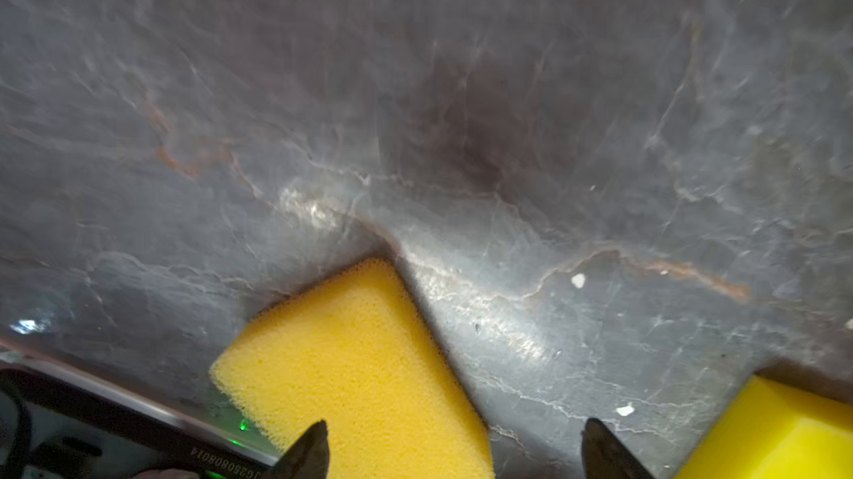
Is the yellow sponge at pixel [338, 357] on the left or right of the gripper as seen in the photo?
Left
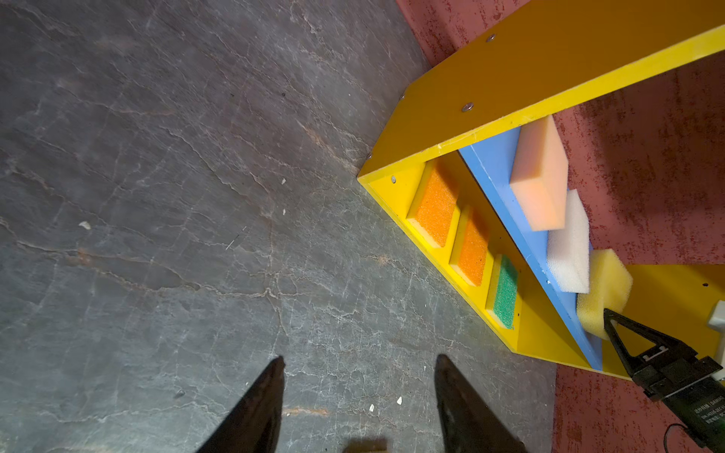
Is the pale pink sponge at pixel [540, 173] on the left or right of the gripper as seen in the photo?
Right
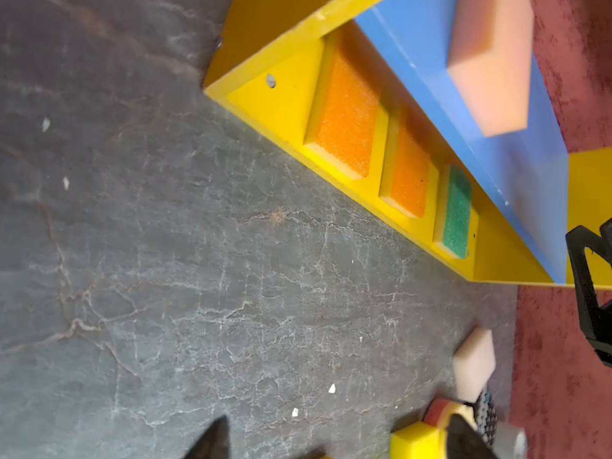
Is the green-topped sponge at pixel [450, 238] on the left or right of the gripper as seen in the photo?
Right
